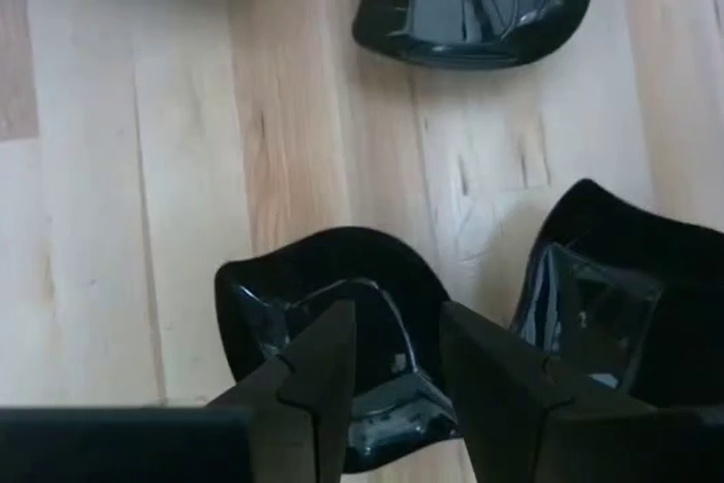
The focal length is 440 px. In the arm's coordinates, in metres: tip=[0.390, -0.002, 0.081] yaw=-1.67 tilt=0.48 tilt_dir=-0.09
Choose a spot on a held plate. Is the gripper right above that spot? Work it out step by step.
Held plate: at (331, 287)
Going straight down, the gripper lands at: (384, 309)
Error right in the picture ≈ -0.020 m
Error up in the picture ≈ 0.008 m
Picture right, in the arm's axes = (cos(yaw), sin(yaw)) = (cos(-1.67), sin(-1.67)) = (-0.099, -0.995)
Picture up, in the arm's axes = (-sin(yaw), cos(yaw)) = (0.995, -0.099)
Move = error right × picture right + error up × picture up = -0.020 × (-0.099, -0.995) + 0.008 × (0.995, -0.099) = (0.010, 0.019) m
Target = tip + move = (0.390, -0.002) + (0.010, 0.019) = (0.400, 0.017) m
Length of the move = √(0.010² + 0.019²) = 0.021 m
Lined up (within 0.02 m)? 0.021 ≥ 0.02, so no
